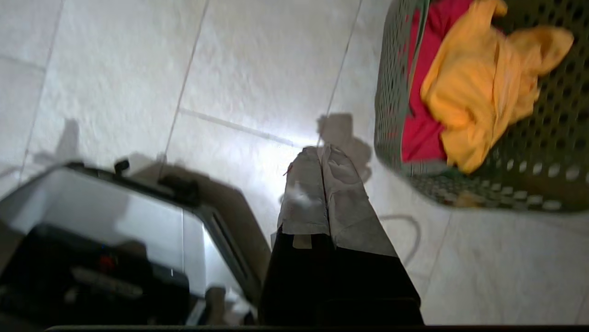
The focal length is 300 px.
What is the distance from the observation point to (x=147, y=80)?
72.1 cm

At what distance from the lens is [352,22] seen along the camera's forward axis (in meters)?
0.688

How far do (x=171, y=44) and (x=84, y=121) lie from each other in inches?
11.40

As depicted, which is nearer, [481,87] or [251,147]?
[481,87]

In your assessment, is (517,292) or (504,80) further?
(517,292)

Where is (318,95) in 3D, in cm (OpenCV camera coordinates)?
(5.4, -16.4, 69.1)

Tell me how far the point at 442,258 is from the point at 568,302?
0.300 metres

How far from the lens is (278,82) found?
0.698 metres

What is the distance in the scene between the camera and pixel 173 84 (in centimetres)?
71.6

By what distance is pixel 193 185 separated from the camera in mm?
713

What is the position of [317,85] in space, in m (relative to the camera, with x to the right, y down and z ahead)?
(0.050, -0.187, 0.691)

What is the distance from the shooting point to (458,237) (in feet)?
2.246

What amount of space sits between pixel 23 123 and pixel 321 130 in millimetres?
752

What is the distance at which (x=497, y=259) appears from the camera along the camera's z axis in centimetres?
68.3

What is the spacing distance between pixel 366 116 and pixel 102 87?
646 mm

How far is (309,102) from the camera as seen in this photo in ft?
2.270

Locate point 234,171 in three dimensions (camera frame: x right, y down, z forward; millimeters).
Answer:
(-144, 14, 702)

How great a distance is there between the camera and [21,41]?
74.4 centimetres

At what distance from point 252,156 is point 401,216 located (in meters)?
0.375

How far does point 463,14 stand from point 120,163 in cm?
79.5

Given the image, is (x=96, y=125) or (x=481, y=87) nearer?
(x=481, y=87)
